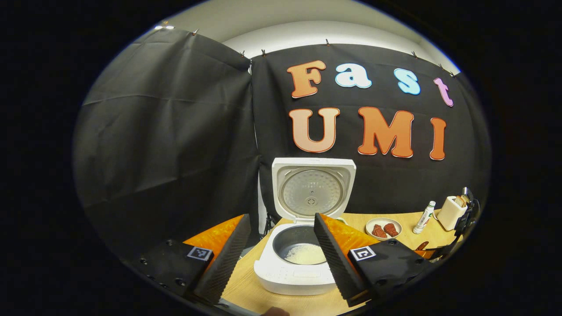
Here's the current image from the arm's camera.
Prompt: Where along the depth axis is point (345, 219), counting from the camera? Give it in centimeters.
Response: 64.3

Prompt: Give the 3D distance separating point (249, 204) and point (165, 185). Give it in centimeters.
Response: 67.8

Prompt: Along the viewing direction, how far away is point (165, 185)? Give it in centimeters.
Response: 44.0

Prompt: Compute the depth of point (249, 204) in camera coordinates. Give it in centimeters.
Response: 100.9

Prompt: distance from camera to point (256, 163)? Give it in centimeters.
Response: 108.8

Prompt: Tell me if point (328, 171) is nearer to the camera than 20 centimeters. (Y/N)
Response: N

